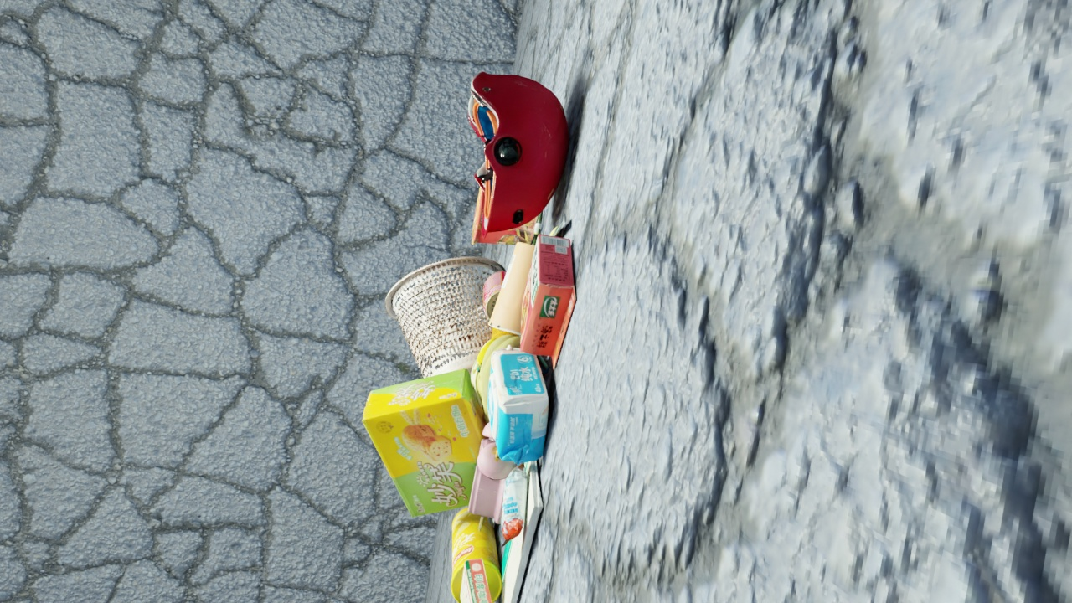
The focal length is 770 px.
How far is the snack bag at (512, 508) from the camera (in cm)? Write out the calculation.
Opposite edges: (518, 466), (511, 539)
Actual size across the view ~ 8.6 cm
Size in the image = sqrt((518 - 511)**2 + (539 - 466)**2) = 73 px
Depth = focal length * actual size / size in the image = 770 * 8.6 / 73 = 90.7 cm
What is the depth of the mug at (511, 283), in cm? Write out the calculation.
Opposite edges: (519, 242), (504, 331)
Actual size across the view ~ 12.5 cm
Size in the image = sqrt((519 - 504)**2 + (331 - 242)**2) = 90 px
Depth = focal length * actual size / size in the image = 770 * 12.5 / 90 = 106.9 cm
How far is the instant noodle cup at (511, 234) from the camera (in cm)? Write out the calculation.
Opposite edges: (473, 217), (540, 217)
Actual size across the view ~ 12.1 cm
Size in the image = 540 - 473 = 67 px
Depth = focal length * actual size / size in the image = 770 * 12.1 / 67 = 139.1 cm
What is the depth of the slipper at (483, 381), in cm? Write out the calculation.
Opposite edges: (519, 336), (485, 417)
Actual size across the view ~ 12.3 cm
Size in the image = sqrt((519 - 485)**2 + (417 - 336)**2) = 88 px
Depth = focal length * actual size / size in the image = 770 * 12.3 / 88 = 107.6 cm
